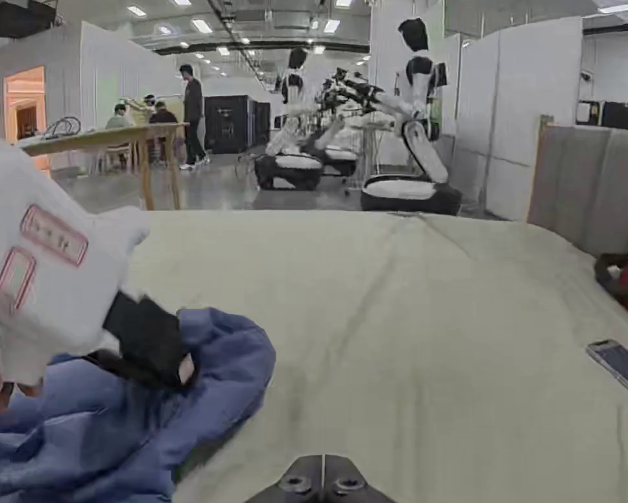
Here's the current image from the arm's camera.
Query: Which is nearer to the camera, would you say: point (194, 36) or point (162, 192)?
Result: point (162, 192)
Query: Is point (312, 5) in excess of 16 metres from the lens? True or false?
Result: false
Query: Measure point (162, 192) to point (312, 5), straight line. Use m. Just the number.
Result: 5.87
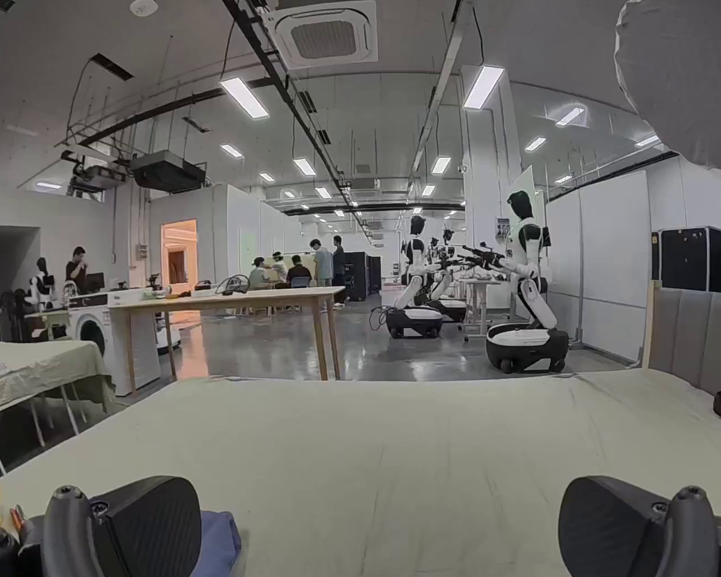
Query: Which is nearer to the camera, would you say: point (225, 139) or point (395, 535)?
Result: point (395, 535)
Query: Is point (507, 421) in excess of 0.98 metres from the lens? True or false?
Result: false
Query: Measure point (395, 535) to point (507, 421), straight line. Use m. Just the number.
Result: 0.49
